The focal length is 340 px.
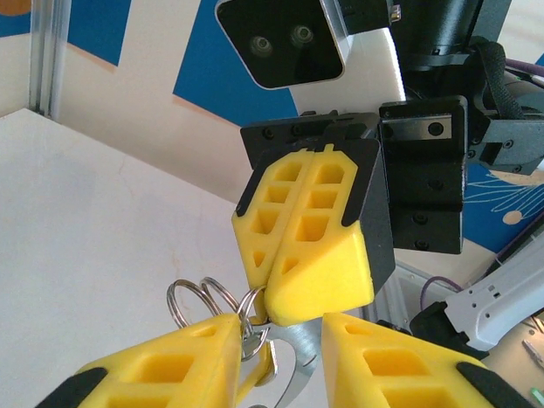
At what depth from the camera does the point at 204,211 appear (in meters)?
0.632

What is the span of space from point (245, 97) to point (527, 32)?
475 mm

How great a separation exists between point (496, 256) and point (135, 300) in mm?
747

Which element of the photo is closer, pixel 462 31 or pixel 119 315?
pixel 462 31

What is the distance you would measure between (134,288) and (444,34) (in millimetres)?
435

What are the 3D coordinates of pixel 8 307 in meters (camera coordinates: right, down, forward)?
(-0.285, 0.112, 0.371)

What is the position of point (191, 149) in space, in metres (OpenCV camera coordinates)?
(-0.167, -0.112, 0.714)

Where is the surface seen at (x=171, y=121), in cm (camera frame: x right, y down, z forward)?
(-20.1, -16.4, 68.8)

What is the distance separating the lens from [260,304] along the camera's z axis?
0.108m

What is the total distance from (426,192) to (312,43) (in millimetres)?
79

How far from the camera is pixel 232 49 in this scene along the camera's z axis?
60.4cm

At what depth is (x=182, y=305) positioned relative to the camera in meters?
0.463

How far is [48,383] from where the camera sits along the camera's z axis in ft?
1.095

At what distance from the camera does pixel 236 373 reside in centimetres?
8.8

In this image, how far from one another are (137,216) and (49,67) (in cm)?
35.2

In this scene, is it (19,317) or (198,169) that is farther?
(198,169)

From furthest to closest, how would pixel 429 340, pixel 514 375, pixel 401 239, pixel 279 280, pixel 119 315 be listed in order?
pixel 514 375, pixel 429 340, pixel 119 315, pixel 401 239, pixel 279 280

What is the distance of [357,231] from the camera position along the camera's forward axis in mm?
105

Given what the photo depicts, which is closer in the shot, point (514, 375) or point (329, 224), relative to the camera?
point (329, 224)

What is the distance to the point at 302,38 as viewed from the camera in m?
0.126

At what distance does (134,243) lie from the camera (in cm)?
51.0

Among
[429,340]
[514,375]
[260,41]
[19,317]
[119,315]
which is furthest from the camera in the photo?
[514,375]

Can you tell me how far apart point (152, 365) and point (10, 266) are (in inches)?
17.32
